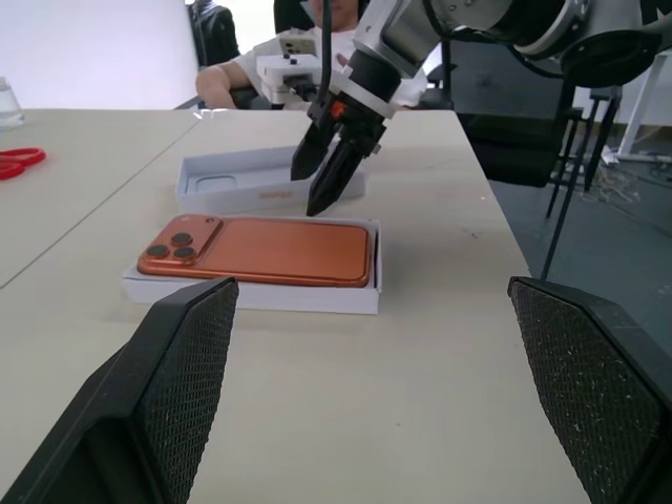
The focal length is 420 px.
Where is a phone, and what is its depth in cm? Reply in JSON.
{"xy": [250, 249], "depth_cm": 29.0}
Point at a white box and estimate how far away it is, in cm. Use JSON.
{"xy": [143, 289], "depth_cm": 27.4}
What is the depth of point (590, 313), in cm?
7.2
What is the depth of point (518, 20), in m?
0.28
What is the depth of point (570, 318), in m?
0.08
